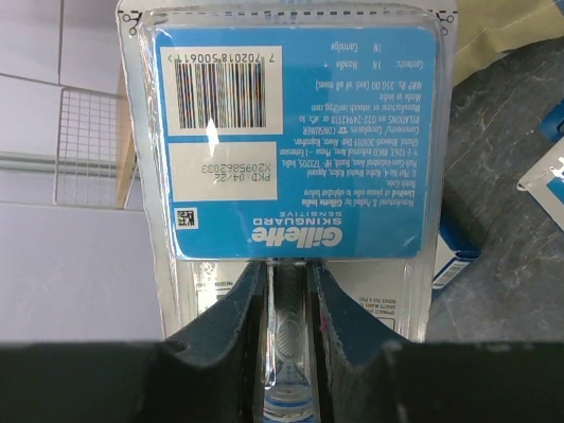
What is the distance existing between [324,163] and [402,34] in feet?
0.14

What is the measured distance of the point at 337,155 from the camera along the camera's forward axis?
121 mm

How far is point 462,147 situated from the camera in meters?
0.36

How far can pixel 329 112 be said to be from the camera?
118 millimetres

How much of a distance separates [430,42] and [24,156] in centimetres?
87.2

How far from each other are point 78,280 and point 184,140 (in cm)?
80.2

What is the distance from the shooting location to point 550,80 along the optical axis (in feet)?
0.98

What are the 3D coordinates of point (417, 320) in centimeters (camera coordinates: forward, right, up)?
(14.8, 4.9, -3.9)

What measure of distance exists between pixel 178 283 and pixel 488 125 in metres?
0.30

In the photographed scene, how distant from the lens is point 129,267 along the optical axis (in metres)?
0.87

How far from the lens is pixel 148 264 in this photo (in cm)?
88.8

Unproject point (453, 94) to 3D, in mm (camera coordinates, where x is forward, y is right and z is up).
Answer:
(374, 158, 107)

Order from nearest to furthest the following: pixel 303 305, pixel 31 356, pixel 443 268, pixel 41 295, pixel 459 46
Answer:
pixel 31 356 < pixel 303 305 < pixel 459 46 < pixel 443 268 < pixel 41 295

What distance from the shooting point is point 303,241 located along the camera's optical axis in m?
0.13

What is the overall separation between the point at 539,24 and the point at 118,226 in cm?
84.3

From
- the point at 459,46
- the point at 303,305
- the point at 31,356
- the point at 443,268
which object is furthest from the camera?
the point at 443,268

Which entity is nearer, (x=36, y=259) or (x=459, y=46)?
(x=459, y=46)

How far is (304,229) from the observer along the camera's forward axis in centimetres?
12.7

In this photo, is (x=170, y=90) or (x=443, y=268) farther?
(x=443, y=268)

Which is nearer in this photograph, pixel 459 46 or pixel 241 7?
pixel 241 7

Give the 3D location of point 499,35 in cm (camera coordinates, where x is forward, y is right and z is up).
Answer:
(23.5, 12.7, 10.3)

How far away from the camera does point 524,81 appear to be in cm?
31.5
